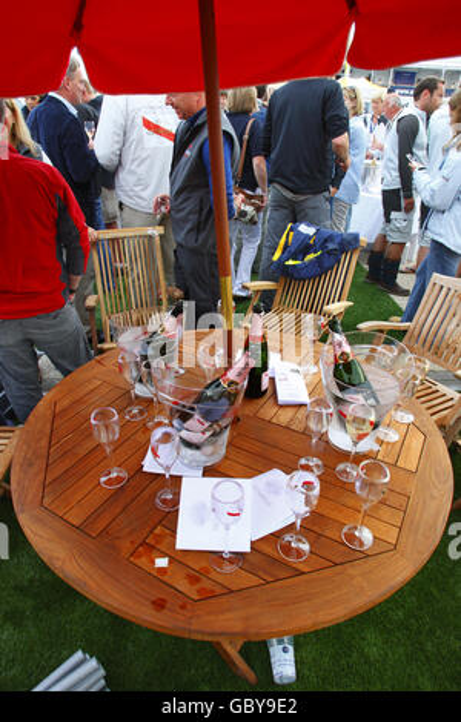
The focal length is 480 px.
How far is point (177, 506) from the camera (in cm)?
115.4
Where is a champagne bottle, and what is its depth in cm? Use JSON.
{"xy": [257, 355], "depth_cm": 150.7}
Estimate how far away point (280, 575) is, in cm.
101.9
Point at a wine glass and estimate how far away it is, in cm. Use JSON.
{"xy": [300, 509], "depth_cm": 106.5}
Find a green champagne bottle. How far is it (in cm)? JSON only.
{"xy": [212, 404], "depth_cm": 118.4}
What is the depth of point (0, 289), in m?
1.757
